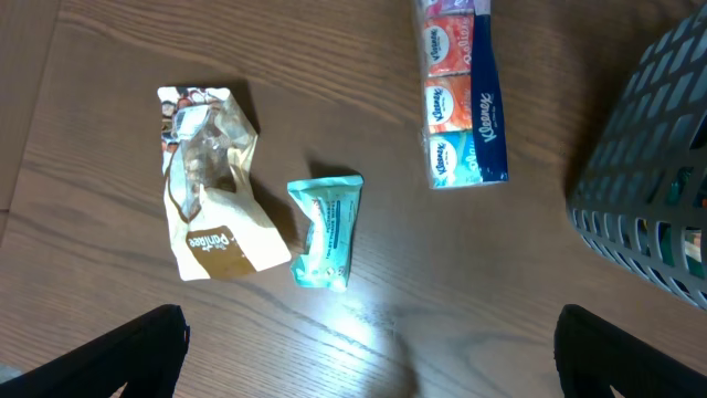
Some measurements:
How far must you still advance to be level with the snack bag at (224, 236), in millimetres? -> 253 mm
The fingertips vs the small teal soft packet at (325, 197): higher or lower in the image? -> lower
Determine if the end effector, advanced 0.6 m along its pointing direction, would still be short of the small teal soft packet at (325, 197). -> no
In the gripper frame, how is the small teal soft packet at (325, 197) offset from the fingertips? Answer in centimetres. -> left 3.1 cm, down 8.8 cm, forward 26.0 cm
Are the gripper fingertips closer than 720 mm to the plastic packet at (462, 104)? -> yes
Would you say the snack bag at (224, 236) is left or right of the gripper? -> left
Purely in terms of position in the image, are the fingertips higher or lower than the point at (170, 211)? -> lower
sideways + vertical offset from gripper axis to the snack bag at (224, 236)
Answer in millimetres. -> left 139 mm, down 130 mm
